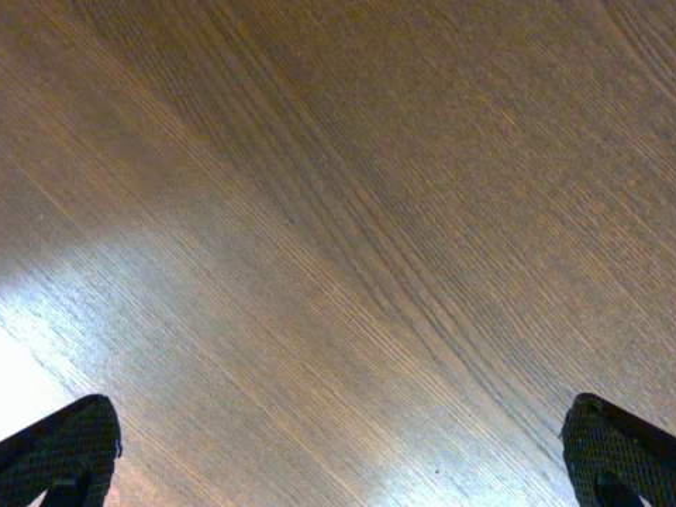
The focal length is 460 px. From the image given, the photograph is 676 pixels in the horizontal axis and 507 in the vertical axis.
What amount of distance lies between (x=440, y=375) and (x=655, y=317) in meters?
0.111

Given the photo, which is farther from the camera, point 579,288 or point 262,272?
point 262,272

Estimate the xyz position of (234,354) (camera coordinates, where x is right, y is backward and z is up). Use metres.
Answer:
(-0.062, -0.276, -0.061)

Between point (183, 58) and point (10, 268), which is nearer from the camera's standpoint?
point (183, 58)

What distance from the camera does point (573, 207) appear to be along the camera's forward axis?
0.717ft

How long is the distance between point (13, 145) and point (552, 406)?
13.58 inches

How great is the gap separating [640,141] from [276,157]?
0.577 ft

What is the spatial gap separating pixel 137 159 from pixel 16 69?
0.291 ft

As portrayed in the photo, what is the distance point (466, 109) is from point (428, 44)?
0.117ft

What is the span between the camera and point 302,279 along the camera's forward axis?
0.256 metres

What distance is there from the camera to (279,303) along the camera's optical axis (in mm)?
262

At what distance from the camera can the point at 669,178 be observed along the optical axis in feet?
0.680

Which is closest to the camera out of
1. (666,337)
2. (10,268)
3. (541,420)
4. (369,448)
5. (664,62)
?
(664,62)

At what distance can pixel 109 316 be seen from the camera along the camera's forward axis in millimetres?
288

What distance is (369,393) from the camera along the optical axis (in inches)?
10.36

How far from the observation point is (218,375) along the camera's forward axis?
11.09 inches

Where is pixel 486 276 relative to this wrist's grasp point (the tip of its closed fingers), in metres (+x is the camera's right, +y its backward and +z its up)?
(0.076, -0.140, 0.022)

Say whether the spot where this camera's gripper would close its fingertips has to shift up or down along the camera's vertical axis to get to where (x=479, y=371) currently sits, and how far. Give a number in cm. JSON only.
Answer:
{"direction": "down", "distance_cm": 3.0}

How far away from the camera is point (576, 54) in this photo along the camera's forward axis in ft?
0.670

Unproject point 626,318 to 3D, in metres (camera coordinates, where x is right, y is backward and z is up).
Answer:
(0.145, -0.225, -0.033)

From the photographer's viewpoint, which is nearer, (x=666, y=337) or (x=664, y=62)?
(x=664, y=62)

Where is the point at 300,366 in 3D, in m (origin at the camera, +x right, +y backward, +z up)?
(-0.022, -0.269, -0.066)

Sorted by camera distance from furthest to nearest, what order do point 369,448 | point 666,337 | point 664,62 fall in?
point 369,448
point 666,337
point 664,62

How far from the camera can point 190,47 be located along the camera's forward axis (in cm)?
24.0

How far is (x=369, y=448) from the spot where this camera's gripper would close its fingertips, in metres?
0.195

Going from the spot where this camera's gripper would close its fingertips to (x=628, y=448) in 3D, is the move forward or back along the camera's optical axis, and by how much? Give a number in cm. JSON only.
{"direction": "back", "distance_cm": 2.2}

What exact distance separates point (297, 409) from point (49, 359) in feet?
0.564
